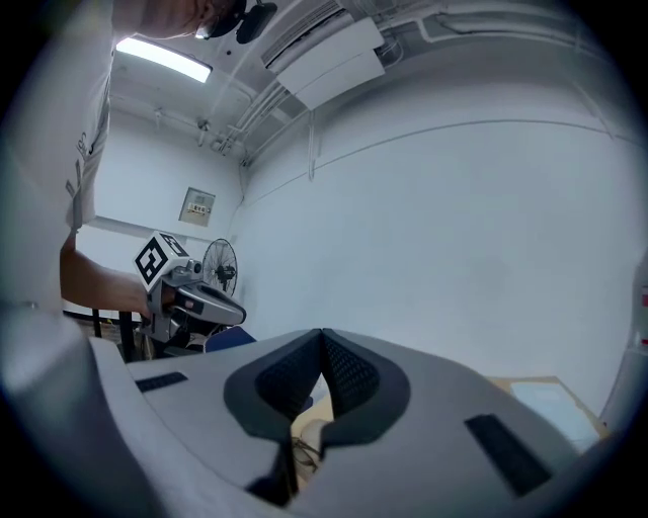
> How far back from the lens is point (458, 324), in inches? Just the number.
20.7
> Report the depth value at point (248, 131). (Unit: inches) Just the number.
67.5
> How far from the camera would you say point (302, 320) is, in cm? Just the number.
110.4
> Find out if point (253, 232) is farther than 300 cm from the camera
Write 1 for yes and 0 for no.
0
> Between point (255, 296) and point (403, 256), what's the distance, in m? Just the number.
1.501
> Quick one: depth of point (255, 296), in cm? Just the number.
157.0
